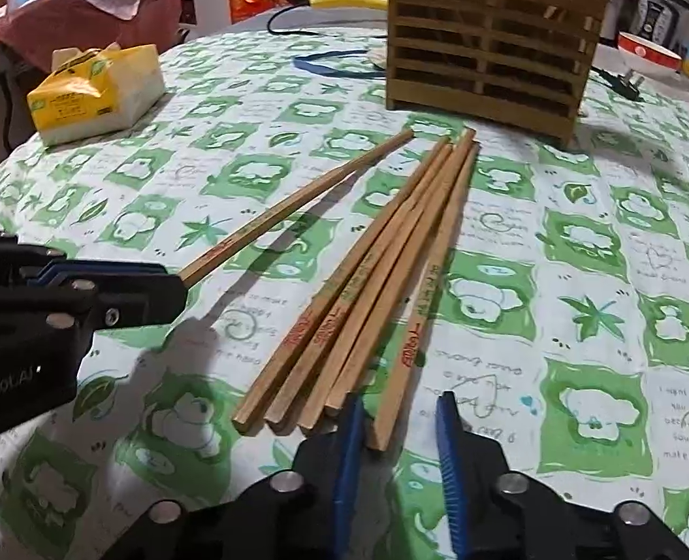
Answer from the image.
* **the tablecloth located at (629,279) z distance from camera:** 15.4cm
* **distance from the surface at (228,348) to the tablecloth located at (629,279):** 17.8cm
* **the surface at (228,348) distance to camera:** 14.4cm
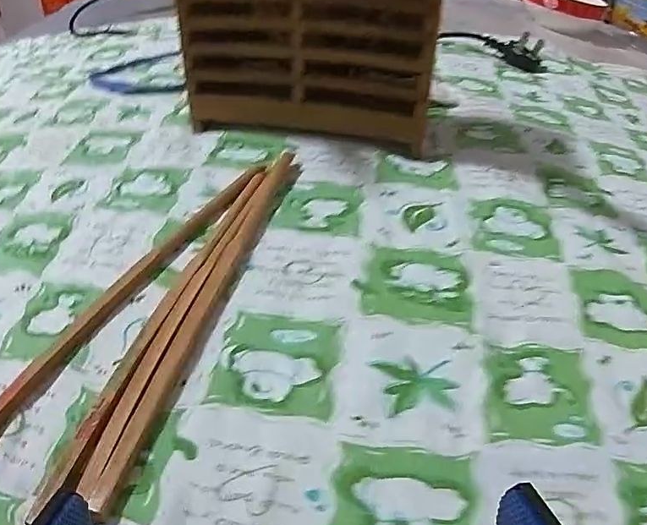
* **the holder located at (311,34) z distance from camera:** 26.1cm
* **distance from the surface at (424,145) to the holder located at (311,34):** 9.0cm
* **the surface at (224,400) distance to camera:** 16.3cm
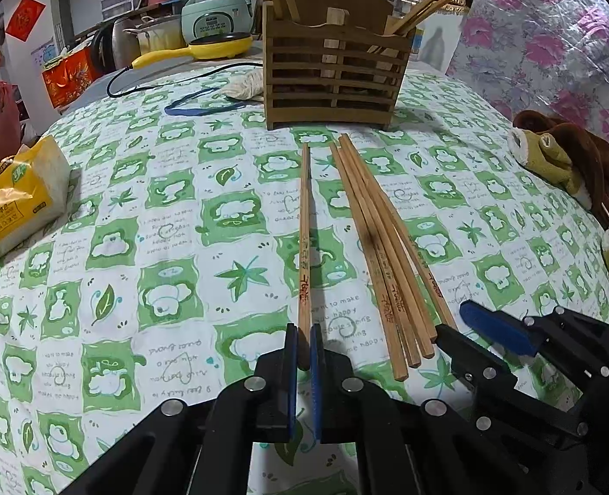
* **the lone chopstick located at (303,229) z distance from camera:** 17.5cm
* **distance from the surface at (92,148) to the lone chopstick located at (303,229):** 29.1cm
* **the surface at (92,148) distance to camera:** 23.6cm
